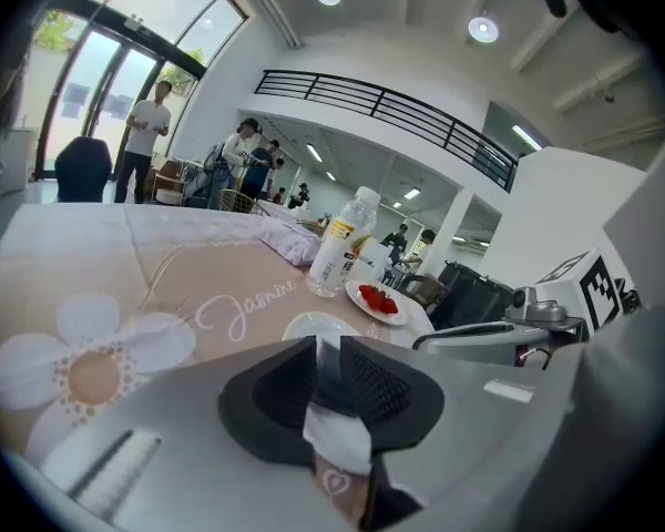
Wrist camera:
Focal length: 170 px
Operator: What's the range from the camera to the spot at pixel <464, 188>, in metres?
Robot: approx. 2.303 metres
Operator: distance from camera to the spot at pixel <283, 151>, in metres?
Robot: approx. 4.566 metres
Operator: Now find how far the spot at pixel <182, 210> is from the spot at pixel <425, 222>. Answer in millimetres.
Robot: approx. 4948 millimetres
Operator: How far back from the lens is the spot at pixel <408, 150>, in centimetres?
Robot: approx. 238.4 centimetres
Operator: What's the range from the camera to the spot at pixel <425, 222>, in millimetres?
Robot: approx. 4173 millimetres
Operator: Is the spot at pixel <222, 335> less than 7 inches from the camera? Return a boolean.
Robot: true
